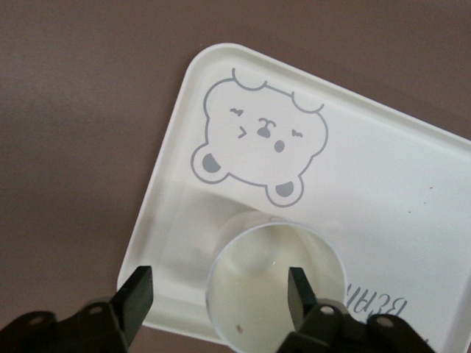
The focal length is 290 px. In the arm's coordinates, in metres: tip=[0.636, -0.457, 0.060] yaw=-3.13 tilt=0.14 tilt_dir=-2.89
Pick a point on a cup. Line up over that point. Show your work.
Cup: pixel (258, 293)
Spot straight below the gripper: (218, 281)
Error right in the picture ≈ 0.031 m
Error up in the picture ≈ -0.023 m
Picture right, in the arm's axes = (cos(yaw), sin(yaw)) = (cos(-3.13), sin(-3.13)) = (-1.000, -0.012)
Picture up, in the arm's axes = (-sin(yaw), cos(yaw)) = (0.012, -1.000)
Move = error right * picture right + error up * picture up = 0.031 * (-1.000, -0.012) + (-0.023) * (0.012, -1.000) = (-0.031, 0.023) m
Goal = tip + move = (0.636, -0.457) + (-0.031, 0.023) = (0.605, -0.434) m
Distance to move = sqrt((-0.031)^2 + 0.023^2) = 0.039 m
Lined up before moving (within 0.02 m)? 0.039 >= 0.02, so no
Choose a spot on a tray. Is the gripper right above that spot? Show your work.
Tray: pixel (383, 190)
Spot straight below the gripper: (218, 281)
Error right in the picture ≈ 0.145 m
Error up in the picture ≈ 0.046 m
Picture right, in the arm's axes = (cos(yaw), sin(yaw)) = (cos(-3.13), sin(-3.13)) = (-1.000, -0.012)
Picture up, in the arm's axes = (-sin(yaw), cos(yaw)) = (0.012, -1.000)
Move = error right * picture right + error up * picture up = 0.145 * (-1.000, -0.012) + 0.046 * (0.012, -1.000) = (-0.144, -0.048) m
Goal = tip + move = (0.636, -0.457) + (-0.144, -0.048) = (0.492, -0.505) m
Distance to move = sqrt((-0.144)^2 + (-0.048)^2) = 0.152 m
Lined up (within 0.02 m)? 0.152 >= 0.02, so no
